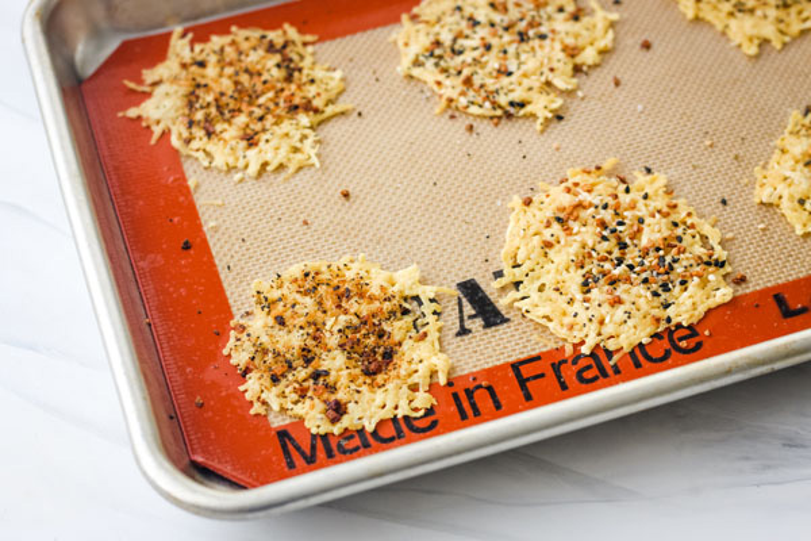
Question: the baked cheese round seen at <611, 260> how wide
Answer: 7.2 cm

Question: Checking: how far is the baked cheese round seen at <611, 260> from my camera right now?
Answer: 41.5 cm

